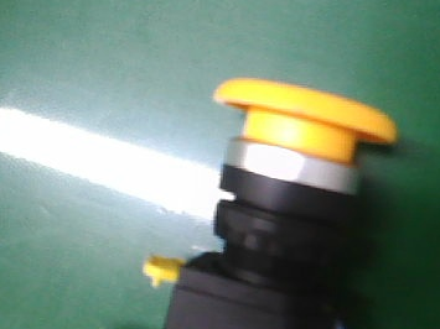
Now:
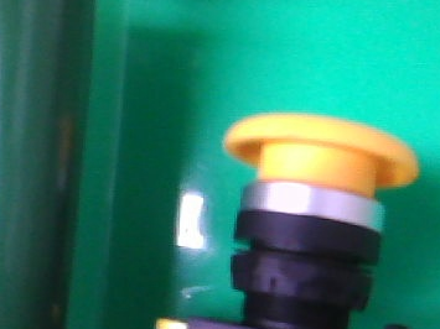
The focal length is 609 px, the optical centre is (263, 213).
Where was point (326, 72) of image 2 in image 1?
out of view
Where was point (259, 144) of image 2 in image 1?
moved
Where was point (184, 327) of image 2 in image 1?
moved
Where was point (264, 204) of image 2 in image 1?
moved
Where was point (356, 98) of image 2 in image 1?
out of view
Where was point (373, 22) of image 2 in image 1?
out of view
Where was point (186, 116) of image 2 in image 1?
out of view
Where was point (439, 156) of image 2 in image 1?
out of view
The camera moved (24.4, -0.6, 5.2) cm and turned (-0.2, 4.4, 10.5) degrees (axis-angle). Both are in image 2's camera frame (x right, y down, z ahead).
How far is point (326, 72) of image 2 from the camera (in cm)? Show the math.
Match in image 1: out of view, so can't triangulate
Estimated depth ≈ 16.2 cm
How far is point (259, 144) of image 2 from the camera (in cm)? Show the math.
Match in image 1: it moved, so can't triangulate
Estimated depth ≈ 11.7 cm
